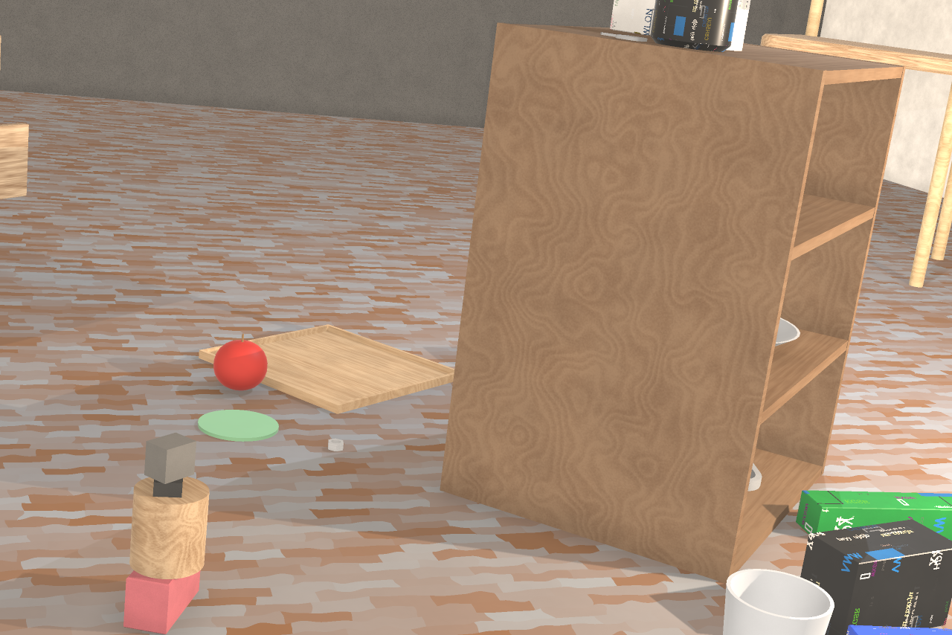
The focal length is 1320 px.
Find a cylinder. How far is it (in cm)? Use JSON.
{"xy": [169, 530], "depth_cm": 101.6}
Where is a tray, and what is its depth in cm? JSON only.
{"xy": [342, 368], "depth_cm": 172.2}
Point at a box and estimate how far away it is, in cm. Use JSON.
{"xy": [882, 575], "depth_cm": 114.8}
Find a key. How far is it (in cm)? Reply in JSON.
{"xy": [625, 37], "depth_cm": 124.2}
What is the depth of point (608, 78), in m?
1.209
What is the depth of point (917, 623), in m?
1.191
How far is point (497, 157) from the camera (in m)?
1.276
